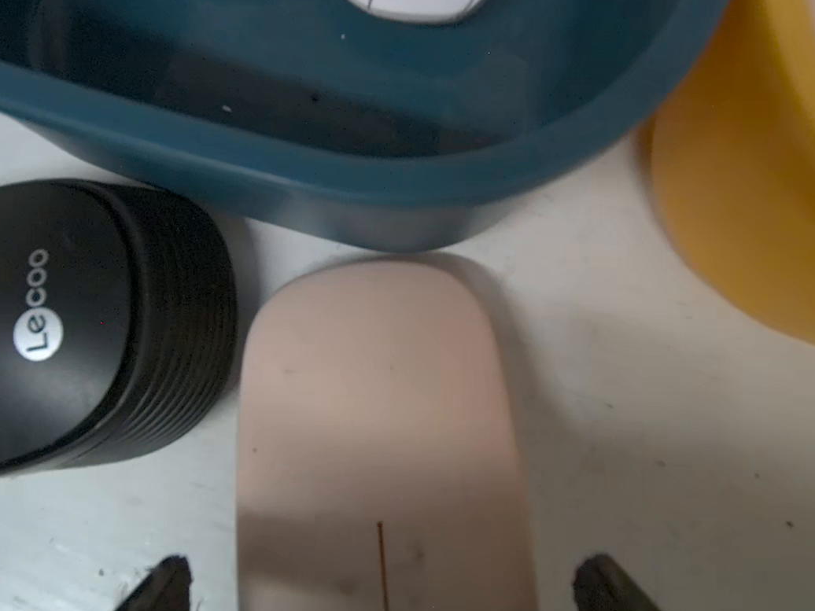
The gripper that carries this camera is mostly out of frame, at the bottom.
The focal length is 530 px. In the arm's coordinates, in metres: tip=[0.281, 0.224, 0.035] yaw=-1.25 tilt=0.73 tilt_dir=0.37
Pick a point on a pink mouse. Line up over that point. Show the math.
Pink mouse: pixel (370, 403)
Where the gripper would land: (389, 584)
Error right in the image ≈ -0.004 m
Error up in the image ≈ 0.030 m
Image right, in the arm's axes = (cos(yaw), sin(yaw)) = (cos(-1.25), sin(-1.25)) = (0.315, -0.949)
Image up, in the arm's axes = (-sin(yaw), cos(yaw)) = (0.949, 0.315)
Move = error right × image right + error up × image up = -0.004 × (0.315, -0.949) + 0.030 × (0.949, 0.315) = (0.027, 0.013) m
Goal = tip + move = (0.281, 0.224) + (0.027, 0.013) = (0.308, 0.237) m
Length of the move = √(0.027² + 0.013²) = 0.030 m
Lined up before moving (within 0.02 m)? 0.030 ≥ 0.02, so no
